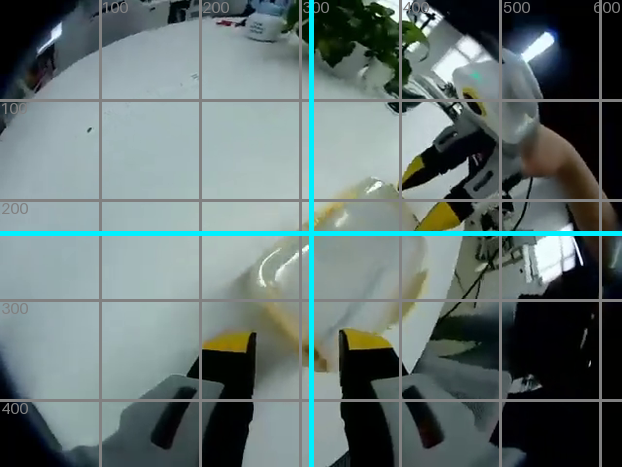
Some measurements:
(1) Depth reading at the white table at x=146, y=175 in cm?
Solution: 17.2 centimetres
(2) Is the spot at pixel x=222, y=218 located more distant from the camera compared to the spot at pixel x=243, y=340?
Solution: yes
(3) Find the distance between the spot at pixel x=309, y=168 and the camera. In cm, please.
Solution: 26.7 centimetres
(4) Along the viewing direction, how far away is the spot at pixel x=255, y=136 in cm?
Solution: 25.0 centimetres
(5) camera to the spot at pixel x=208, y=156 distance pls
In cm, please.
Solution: 21.2 centimetres
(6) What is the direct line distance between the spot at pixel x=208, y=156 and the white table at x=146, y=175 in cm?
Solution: 8.0 centimetres
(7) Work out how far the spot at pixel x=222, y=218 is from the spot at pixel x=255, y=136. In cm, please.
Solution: 12.9 centimetres
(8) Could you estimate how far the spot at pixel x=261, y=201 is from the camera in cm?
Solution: 22.2 centimetres
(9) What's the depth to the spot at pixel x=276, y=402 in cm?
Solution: 15.4 centimetres
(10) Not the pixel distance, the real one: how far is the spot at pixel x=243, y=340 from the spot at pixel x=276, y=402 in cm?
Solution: 12.7 centimetres
